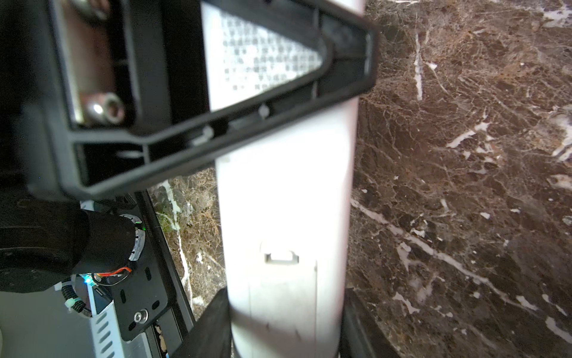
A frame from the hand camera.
Between the surface at x=76, y=133 and the small latch notch near x=280, y=257, the one lying at greater depth is the small latch notch near x=280, y=257.
Between the surface at x=222, y=44 and the surface at x=115, y=338, the one lying at greater depth is the surface at x=115, y=338.
Between the surface at x=258, y=279 and the surface at x=407, y=32, the one lying at greater depth is the surface at x=407, y=32.
